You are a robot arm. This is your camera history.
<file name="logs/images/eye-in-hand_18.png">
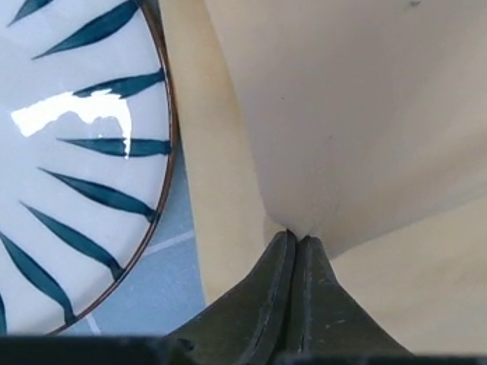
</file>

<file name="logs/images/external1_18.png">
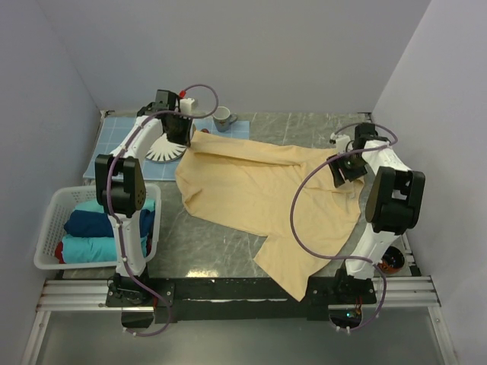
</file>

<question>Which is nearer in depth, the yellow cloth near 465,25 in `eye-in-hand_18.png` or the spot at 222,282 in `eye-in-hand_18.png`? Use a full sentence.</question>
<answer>Looking at the yellow cloth near 465,25 in `eye-in-hand_18.png` and the spot at 222,282 in `eye-in-hand_18.png`, what sits nearer the lens is the yellow cloth near 465,25 in `eye-in-hand_18.png`.</answer>
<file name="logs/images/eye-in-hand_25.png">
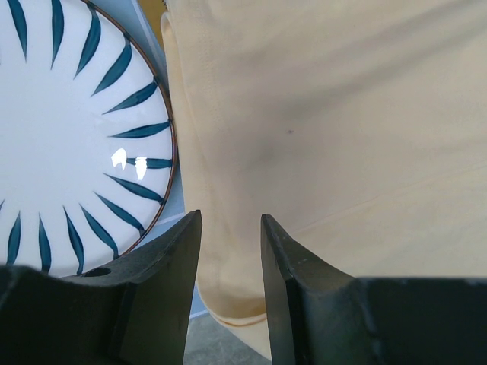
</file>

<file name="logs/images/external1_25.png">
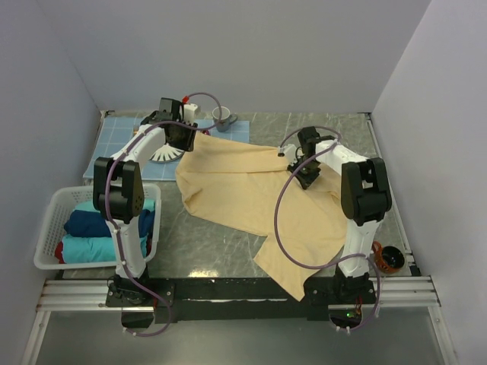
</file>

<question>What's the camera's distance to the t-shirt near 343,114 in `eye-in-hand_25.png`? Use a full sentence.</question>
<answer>The camera's distance to the t-shirt near 343,114 in `eye-in-hand_25.png` comes out to 211 millimeters.</answer>
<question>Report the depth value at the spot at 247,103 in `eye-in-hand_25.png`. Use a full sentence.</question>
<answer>In camera coordinates, the spot at 247,103 in `eye-in-hand_25.png` has a depth of 211 millimeters.</answer>
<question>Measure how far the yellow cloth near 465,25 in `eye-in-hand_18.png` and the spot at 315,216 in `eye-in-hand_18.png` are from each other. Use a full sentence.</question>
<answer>The yellow cloth near 465,25 in `eye-in-hand_18.png` and the spot at 315,216 in `eye-in-hand_18.png` sit about 94 millimeters from each other.</answer>
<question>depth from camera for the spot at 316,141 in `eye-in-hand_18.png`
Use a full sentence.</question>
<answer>Seen from the camera, the spot at 316,141 in `eye-in-hand_18.png` lies at a depth of 210 millimeters.</answer>
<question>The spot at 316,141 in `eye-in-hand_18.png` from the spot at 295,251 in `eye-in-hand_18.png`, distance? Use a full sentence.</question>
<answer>The 3D distance between the spot at 316,141 in `eye-in-hand_18.png` and the spot at 295,251 in `eye-in-hand_18.png` comes to 89 millimeters.</answer>
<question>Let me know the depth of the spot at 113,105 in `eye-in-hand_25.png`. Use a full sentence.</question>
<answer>From where the picture was taken, the spot at 113,105 in `eye-in-hand_25.png` is about 203 millimeters away.</answer>
